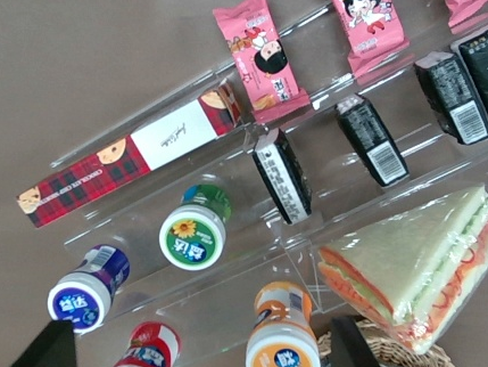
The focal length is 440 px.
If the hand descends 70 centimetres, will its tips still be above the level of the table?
nope
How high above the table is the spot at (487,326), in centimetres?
approximately 0.0 centimetres
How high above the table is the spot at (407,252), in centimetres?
approximately 21.6 centimetres
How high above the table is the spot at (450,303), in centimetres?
approximately 22.8 centimetres
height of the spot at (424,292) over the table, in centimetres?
approximately 24.1 centimetres
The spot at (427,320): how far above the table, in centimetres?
approximately 24.8 centimetres
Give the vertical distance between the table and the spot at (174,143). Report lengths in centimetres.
approximately 11.3 centimetres
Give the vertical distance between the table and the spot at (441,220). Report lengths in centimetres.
approximately 19.4 centimetres
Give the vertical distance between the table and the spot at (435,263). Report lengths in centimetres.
approximately 22.4 centimetres
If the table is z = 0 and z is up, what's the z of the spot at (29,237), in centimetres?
approximately 0.0 centimetres
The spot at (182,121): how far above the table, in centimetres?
approximately 11.4 centimetres
